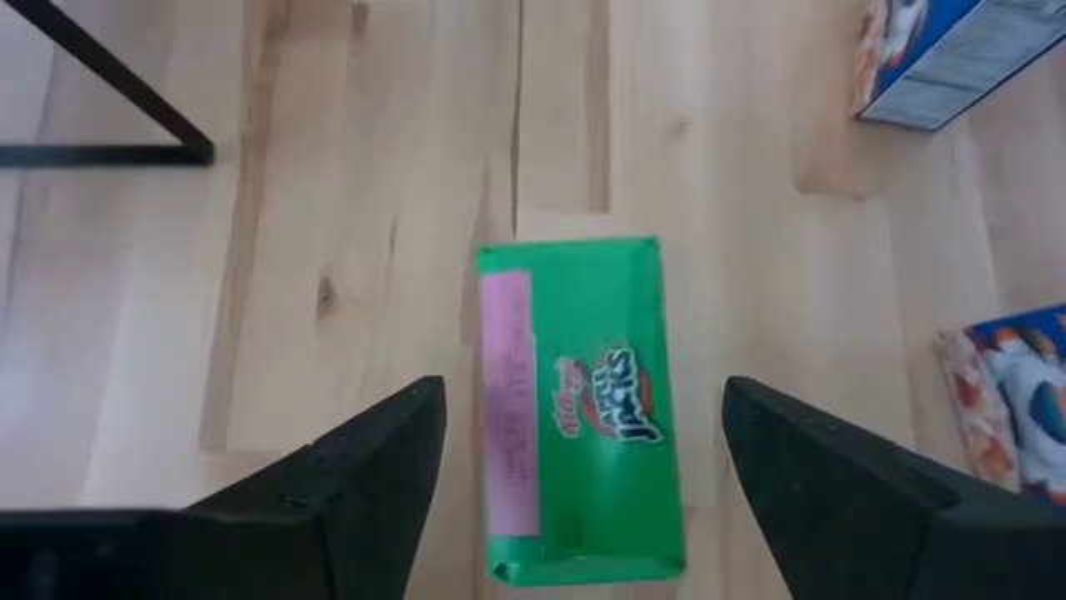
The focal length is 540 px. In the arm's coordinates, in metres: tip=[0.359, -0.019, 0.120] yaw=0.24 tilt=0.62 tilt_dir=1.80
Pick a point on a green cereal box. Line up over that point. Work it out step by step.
Green cereal box: at (583, 485)
Where the gripper would land: (586, 399)
Gap right in the image ≈ -0.001 m
Gap up in the image ≈ -0.017 m
Image right, in the arm's axes = (cos(yaw), sin(yaw)) = (cos(0.24), sin(0.24)) = (0.971, 0.238)
Image up, in the arm's axes = (-sin(yaw), cos(yaw)) = (-0.238, 0.971)
Move = gap right * image right + gap up * image up = -0.001 * (0.971, 0.238) + (-0.017) * (-0.238, 0.971) = (0.003, -0.017) m
New position = tip + move = (0.359, -0.019) + (0.003, -0.017) = (0.362, -0.036) m
Distance to move = sqrt(0.003^2 + (-0.017)^2) = 0.017 m
Lined up to begin with (within 0.02 m)? 0.017 < 0.02, so yes
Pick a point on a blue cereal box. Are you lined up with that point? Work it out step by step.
Blue cereal box: at (941, 47)
Where the gripper would land: (586, 399)
Gap right in the image ≈ 0.149 m
Gap up in the image ≈ 0.144 m
Image right, in the arm's axes = (cos(yaw), sin(yaw)) = (cos(0.24), sin(0.24)) = (0.971, 0.238)
Image up, in the arm's axes = (-sin(yaw), cos(yaw)) = (-0.238, 0.971)
Move = gap right * image right + gap up * image up = 0.149 * (0.971, 0.238) + 0.144 * (-0.238, 0.971) = (0.110, 0.175) m
New position = tip + move = (0.359, -0.019) + (0.110, 0.175) = (0.469, 0.156) m
Distance to move = sqrt(0.110^2 + 0.175^2) = 0.207 m
Lined up (within 0.02 m)? 0.207 >= 0.02, so no
